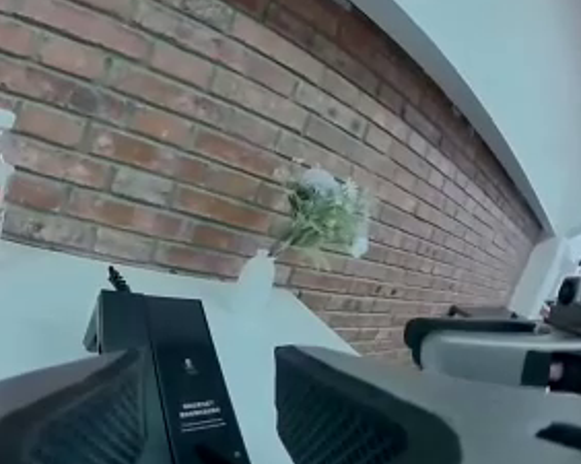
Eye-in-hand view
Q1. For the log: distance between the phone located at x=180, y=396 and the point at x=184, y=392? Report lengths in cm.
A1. 0.6

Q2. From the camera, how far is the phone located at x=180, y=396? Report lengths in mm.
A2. 252

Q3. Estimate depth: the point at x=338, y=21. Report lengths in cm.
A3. 63.9

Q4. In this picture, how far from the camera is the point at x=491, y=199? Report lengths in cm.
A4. 146.1

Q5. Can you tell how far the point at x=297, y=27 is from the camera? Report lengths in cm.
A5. 58.7

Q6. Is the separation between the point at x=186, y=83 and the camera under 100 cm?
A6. Yes.

